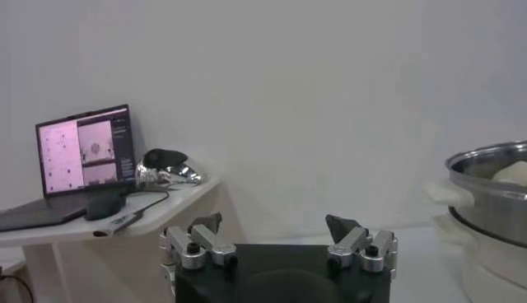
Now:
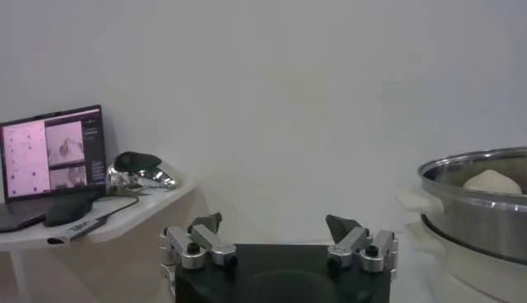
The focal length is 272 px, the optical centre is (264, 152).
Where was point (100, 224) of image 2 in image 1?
[138, 218]
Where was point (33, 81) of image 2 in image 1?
[65, 84]
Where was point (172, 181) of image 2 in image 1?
[198, 176]
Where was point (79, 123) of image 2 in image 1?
[108, 122]
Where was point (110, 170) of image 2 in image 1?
[139, 167]
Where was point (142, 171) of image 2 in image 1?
[169, 167]
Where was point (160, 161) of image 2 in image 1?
[186, 158]
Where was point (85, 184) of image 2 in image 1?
[115, 180]
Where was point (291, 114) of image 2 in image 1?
[313, 108]
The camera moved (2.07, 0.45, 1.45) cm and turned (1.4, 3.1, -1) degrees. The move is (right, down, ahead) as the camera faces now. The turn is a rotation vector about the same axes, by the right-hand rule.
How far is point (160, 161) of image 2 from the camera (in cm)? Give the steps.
Match in image 1: (186, 158)
Lens distortion: small
With the camera's turn undone = (186, 158) rotated by (-1.4, -3.1, 1) degrees = (170, 163)
Shift in x = 170 - 160 = 10 px
Pixels from centre = 170 - 264 = -94 px
Depth = (focal length * move right - pixels from centre * move ahead) / shift = (272 * 2.07 - (-94) * 1.45) / 10 = (563.04 - (-136.3)) / 10 = 699.34 / 10 = 69.9 cm
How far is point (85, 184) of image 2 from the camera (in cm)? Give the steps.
Match in image 1: (115, 180)
Lens distortion: small
With the camera's turn undone = (115, 180) rotated by (-1.4, -3.1, 1) degrees = (94, 185)
Shift in x = 94 - 85 = 9 px, too small to triangulate
Estimated depth: about 76.6 cm
